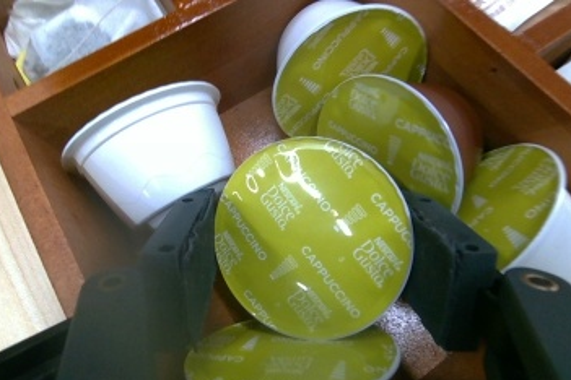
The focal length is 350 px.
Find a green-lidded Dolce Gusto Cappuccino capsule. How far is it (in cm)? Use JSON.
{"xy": [340, 229], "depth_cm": 8.0}
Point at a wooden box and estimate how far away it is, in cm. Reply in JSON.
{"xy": [212, 43], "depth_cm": 11.3}
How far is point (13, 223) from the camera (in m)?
0.137
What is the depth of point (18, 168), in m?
0.087
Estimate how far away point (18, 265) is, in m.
0.131
